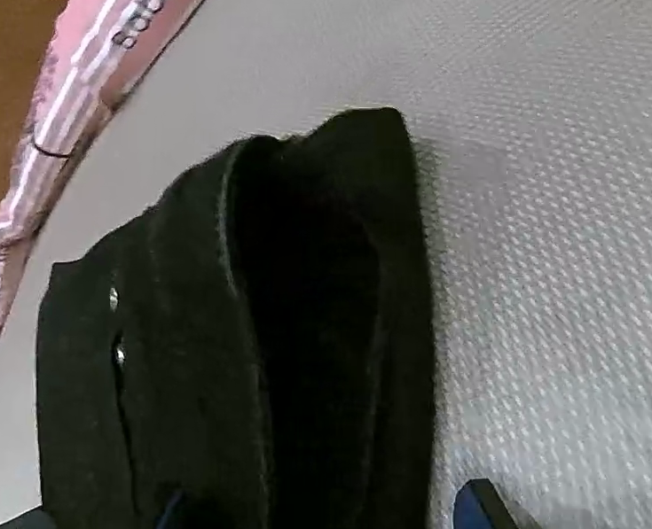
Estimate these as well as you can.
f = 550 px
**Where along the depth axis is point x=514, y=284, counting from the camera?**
12.8 cm.

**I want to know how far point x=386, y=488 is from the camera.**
12.0 cm.

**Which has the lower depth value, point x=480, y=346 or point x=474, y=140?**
Point x=480, y=346.

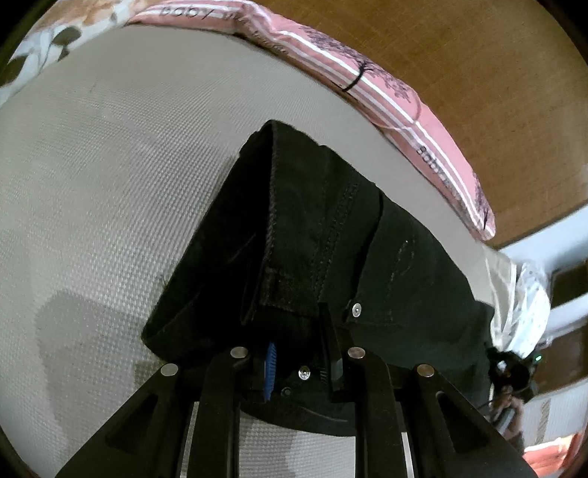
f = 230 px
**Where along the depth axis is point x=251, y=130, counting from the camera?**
21.5 cm.

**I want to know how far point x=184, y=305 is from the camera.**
11.1 cm.

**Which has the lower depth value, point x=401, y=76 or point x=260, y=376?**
Point x=260, y=376.

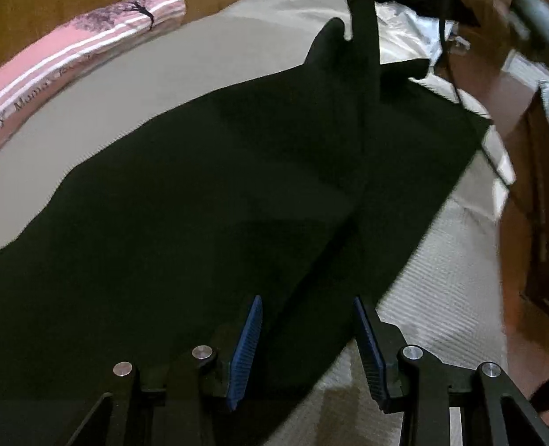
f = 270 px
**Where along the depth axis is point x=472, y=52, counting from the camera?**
231.7 cm.

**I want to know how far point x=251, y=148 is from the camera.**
19.2 cm.

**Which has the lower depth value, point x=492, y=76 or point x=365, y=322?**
Point x=365, y=322.

